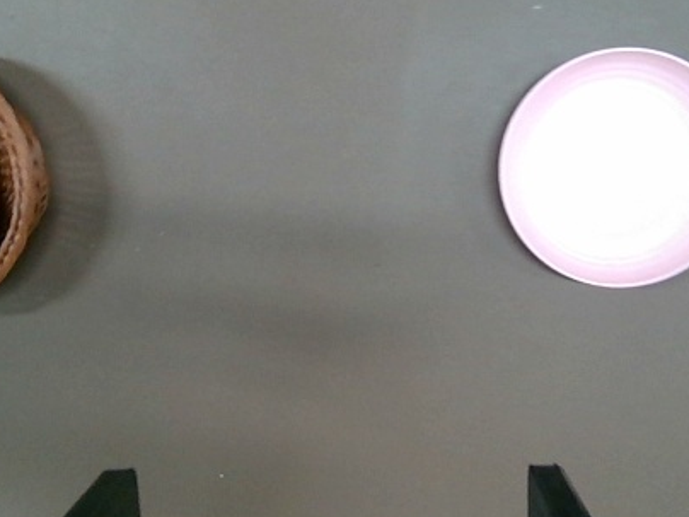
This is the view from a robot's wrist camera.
Query: Tell me how far into the scene pixel (x=659, y=200) sits, measured from the camera. Measure in cm. No need to be exact. Digits only.
Result: 54
Query: When you look at this photo, can you tell me which of the two, pixel (x=531, y=91) or pixel (x=251, y=507), is positioned farther away from the camera that took it?
Result: pixel (x=251, y=507)
Query: please estimate depth for pixel (x=132, y=507)
Measure in cm. No need to be exact. Digits only.
Result: 15
Query: how far away is pixel (x=437, y=251) from the camera in this shot
Measure in cm. No need to be exact. Digits only.
Result: 59
Query: What distance separates pixel (x=355, y=492) from the camera in cm? No need to be exact. Digits only.
Result: 64
Query: Depth estimate for pixel (x=74, y=441), please. Measure in cm. No need to be exact. Digits only.
Result: 69
Query: Measure how far pixel (x=132, y=507) and pixel (x=531, y=91) are from each other. Measure in cm. No need to be exact. Digits only.
Result: 47
